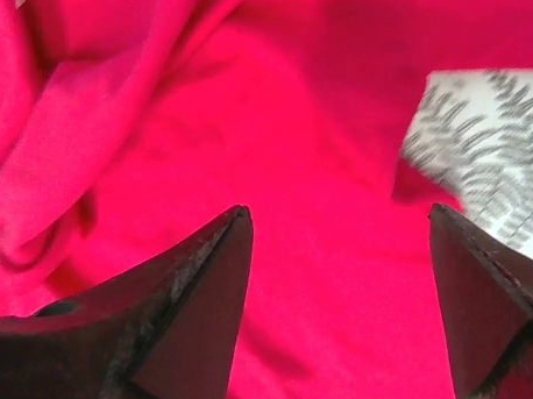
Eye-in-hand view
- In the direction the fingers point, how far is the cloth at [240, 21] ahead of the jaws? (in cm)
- Around 11.1 centimetres
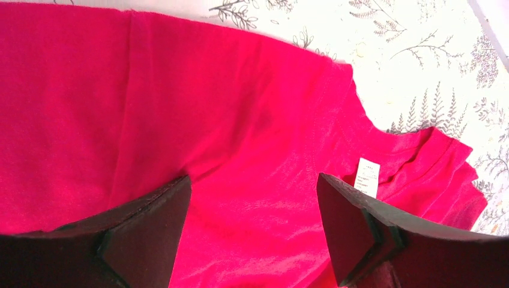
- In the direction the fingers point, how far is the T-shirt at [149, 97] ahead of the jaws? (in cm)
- Around 1.7 centimetres
